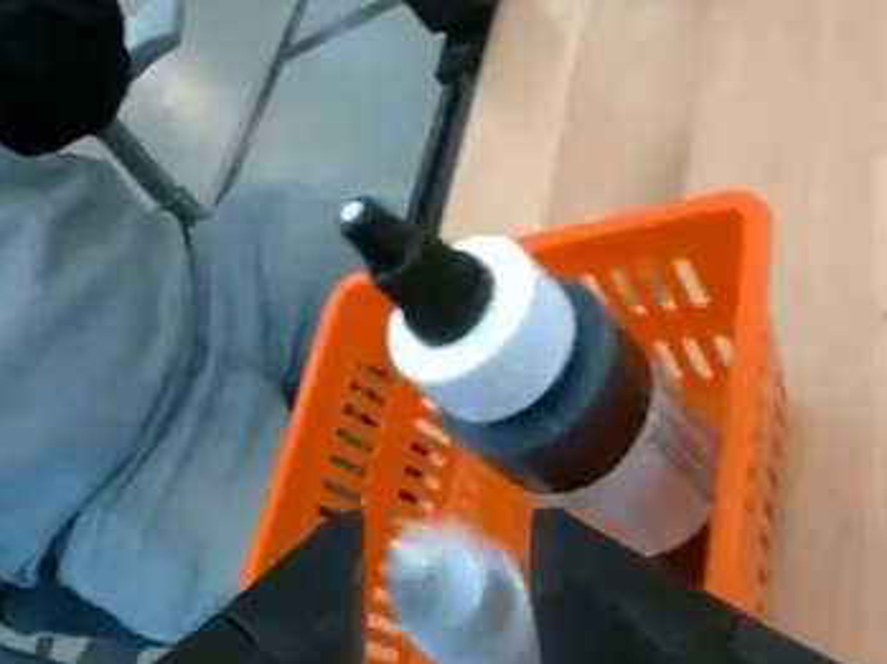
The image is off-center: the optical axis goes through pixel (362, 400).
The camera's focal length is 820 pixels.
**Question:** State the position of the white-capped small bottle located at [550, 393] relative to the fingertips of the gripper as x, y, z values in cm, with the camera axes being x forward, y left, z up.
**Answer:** (2.1, -1.9, 2.0)

